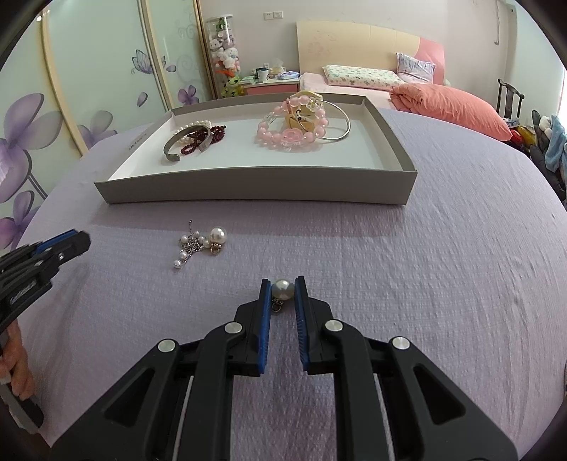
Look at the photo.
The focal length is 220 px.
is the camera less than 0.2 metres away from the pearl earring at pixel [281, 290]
Yes
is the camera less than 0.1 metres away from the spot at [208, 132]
No
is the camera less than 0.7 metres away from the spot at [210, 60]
No
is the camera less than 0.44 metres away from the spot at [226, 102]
Yes
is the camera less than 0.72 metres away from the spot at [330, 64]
No
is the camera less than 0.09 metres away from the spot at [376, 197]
No
